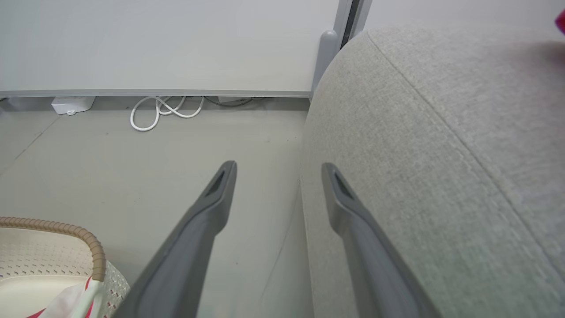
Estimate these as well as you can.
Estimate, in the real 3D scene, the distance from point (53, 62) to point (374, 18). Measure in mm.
772
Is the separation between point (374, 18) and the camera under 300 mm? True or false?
False.
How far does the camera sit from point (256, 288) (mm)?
347
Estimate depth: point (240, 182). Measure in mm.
485
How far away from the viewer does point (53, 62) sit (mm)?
491
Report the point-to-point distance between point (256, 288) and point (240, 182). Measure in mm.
215
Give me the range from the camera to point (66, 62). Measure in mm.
496
